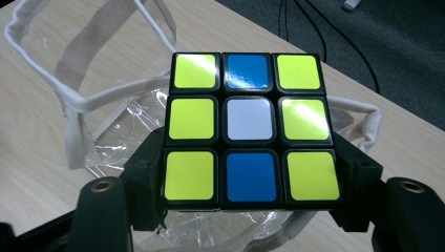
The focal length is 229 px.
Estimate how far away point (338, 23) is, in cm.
133.0
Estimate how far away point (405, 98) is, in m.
1.153
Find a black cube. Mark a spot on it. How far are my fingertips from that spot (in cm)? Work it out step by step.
Where the fingertips would meet: at (240, 139), depth ≈ 11.2 cm
Black cube: at (247, 128), depth ≈ 8.1 cm
Forward = object depth - fingertip depth = 8.1 - 11.2 = -3.1 cm
Right of the fingertips ≈ 0.0 cm
Down from the fingertips ≈ -0.6 cm
Distance = √(forward² + right² + down²) = √((-3.1)² + 0.0² + (-0.6)²) = 3.2 cm
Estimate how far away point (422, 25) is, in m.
1.370
